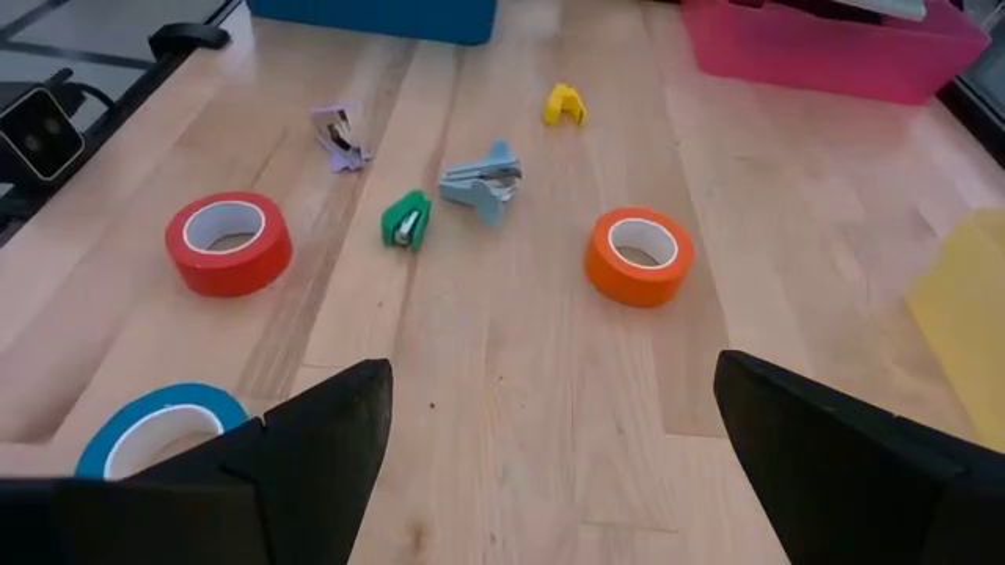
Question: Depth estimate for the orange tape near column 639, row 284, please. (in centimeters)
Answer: 28.9 centimeters

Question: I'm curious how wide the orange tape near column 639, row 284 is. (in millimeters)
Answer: 58 millimeters

